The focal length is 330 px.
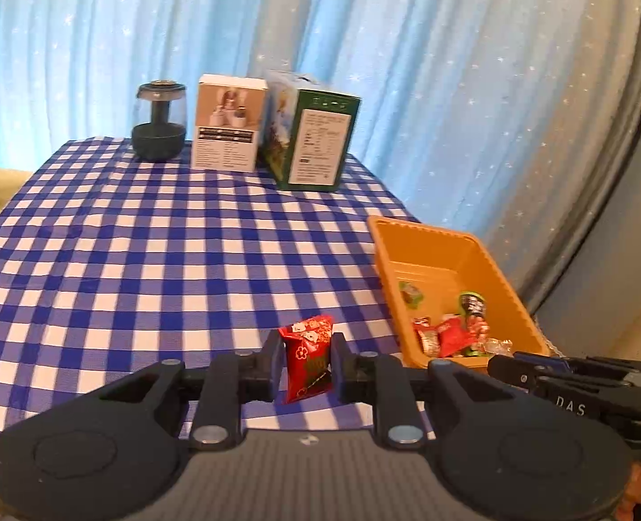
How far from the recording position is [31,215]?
38.7 centimetres

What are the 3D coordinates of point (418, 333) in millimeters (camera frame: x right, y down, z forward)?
(115, 86, 373)

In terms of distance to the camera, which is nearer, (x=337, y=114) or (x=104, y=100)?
(x=337, y=114)

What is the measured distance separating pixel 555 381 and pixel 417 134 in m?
0.909

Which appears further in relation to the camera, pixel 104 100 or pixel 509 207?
pixel 509 207

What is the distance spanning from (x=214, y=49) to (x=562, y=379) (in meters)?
0.999

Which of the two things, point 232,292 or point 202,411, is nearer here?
point 202,411

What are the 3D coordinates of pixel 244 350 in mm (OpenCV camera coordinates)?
(-80, 95, 338)

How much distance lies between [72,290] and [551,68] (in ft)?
4.329

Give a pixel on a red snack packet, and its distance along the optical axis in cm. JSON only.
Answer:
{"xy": [307, 358], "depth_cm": 14.0}

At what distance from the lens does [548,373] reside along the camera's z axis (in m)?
0.154

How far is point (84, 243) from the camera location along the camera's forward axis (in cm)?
38.7

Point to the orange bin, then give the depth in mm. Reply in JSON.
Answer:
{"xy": [473, 248], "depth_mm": 526}

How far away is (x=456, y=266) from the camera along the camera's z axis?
1.801 feet

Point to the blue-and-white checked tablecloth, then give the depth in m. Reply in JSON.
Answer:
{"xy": [139, 262], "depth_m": 0.394}

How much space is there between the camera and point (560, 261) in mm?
1084

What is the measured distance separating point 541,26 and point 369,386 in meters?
1.159

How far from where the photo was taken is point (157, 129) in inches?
23.31

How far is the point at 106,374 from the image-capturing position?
26.5 centimetres

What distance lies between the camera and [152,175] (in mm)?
575
